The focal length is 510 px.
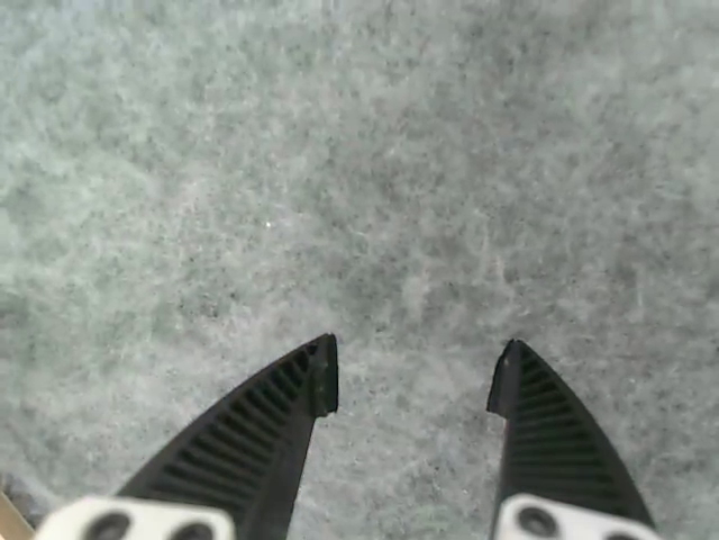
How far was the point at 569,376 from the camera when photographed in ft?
0.442

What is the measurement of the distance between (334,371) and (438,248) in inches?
1.65

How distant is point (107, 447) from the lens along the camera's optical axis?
0.486 feet

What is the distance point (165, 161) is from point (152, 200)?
0.011 metres

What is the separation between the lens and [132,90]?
0.137 metres

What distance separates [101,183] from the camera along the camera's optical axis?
140 mm

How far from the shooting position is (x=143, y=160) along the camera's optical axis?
0.455 ft

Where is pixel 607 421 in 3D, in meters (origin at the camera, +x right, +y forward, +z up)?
(0.062, 0.135, -0.040)

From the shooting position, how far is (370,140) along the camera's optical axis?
13.3 centimetres

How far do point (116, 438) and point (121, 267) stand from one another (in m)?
0.050

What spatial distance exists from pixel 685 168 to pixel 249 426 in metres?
0.119

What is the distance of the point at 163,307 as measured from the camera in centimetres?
14.2

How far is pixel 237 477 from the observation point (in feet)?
0.275

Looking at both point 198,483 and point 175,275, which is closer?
point 198,483

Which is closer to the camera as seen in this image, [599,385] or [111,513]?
[111,513]

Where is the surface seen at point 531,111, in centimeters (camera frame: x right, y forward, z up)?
(4.1, 12.9, 4.0)

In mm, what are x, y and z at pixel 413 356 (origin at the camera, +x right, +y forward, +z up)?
(11, 137, -23)

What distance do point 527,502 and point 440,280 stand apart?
0.221 feet

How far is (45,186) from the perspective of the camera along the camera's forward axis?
0.464 feet

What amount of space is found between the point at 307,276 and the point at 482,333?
5.0 cm

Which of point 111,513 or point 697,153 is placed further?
point 697,153
